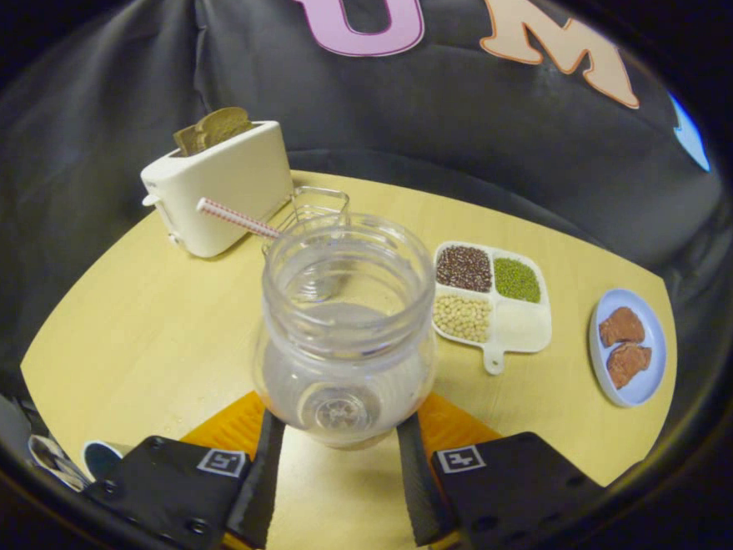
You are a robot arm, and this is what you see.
The spot at [183, 190] sits 0.253 m from the camera.
The spot at [480, 284] appears at a camera distance of 0.289 m.
The distance from the camera to the spot at [238, 184] is 0.320 m.
Judging by eye, the spot at [124, 360] is 0.234 m from the camera.
Of the spot at [253, 451] and the spot at [532, 141], the one nearer the lens is the spot at [253, 451].
